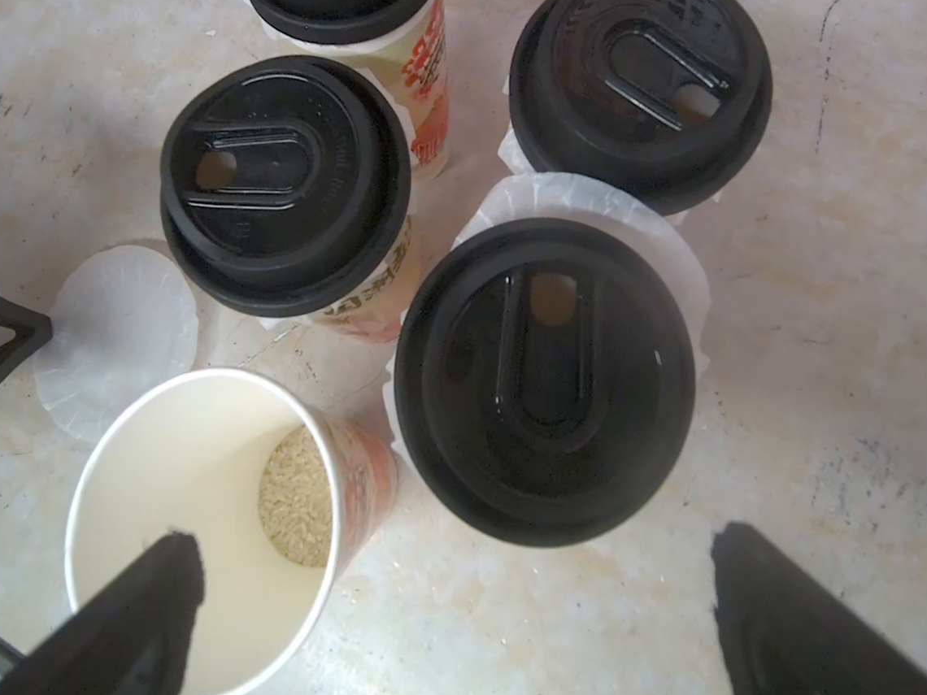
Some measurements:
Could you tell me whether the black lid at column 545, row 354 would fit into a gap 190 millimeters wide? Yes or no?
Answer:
Yes
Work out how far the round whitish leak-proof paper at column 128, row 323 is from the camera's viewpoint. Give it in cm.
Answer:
About 36.8 centimeters
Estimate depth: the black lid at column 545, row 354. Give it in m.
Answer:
About 0.157 meters
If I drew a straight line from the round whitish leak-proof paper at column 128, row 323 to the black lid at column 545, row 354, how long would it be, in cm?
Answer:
About 32.3 centimeters
